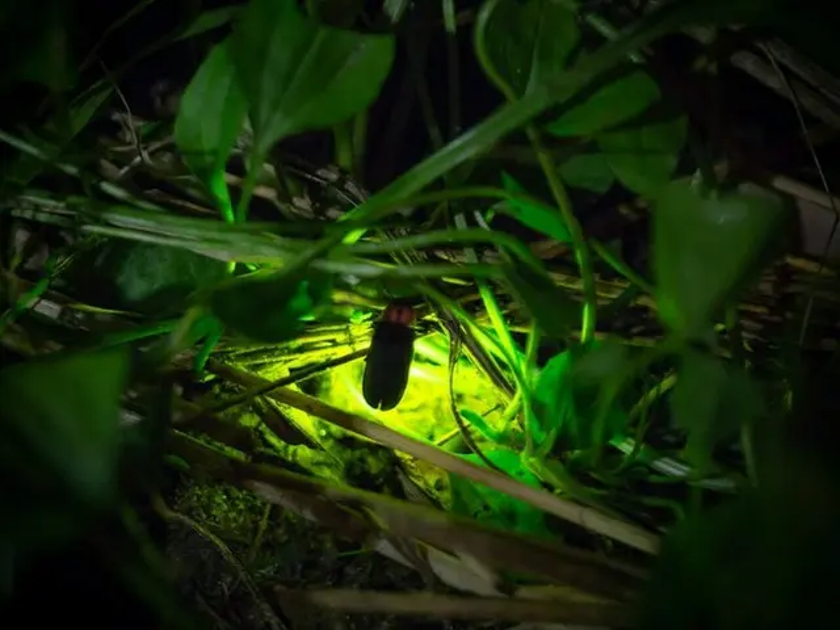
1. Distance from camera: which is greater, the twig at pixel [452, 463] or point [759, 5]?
the twig at pixel [452, 463]
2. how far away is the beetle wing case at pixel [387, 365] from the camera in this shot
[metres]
0.165 metres
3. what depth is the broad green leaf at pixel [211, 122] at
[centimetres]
14.7 centimetres
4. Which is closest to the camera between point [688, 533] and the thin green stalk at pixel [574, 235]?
point [688, 533]
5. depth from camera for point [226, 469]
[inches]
6.4 inches
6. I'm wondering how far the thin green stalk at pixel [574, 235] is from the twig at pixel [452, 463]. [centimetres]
3.3 centimetres
